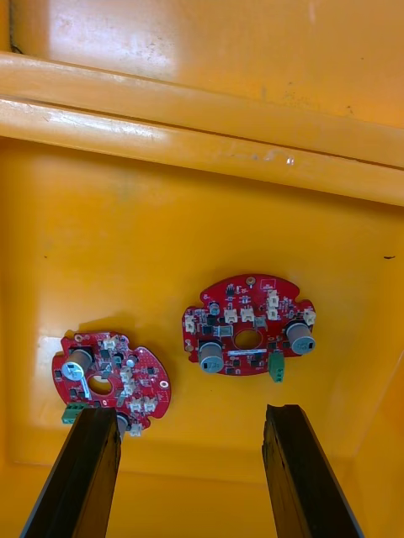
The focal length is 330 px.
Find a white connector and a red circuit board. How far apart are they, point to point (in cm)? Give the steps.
White connector: pixel (246, 314), depth: about 21.9 cm
Red circuit board: pixel (256, 298), depth: about 22.0 cm
Gap across the image: about 1.3 cm
Depth gap = 22.0 - 21.9 = 0.1 cm
Straight-line distance = sqrt(gap across the image^2 + depth gap^2) = sqrt(1.3^2 + 0.1^2) = 1.3 cm
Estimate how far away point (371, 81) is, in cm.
19.0
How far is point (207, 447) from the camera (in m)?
0.285
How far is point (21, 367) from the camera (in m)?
0.252
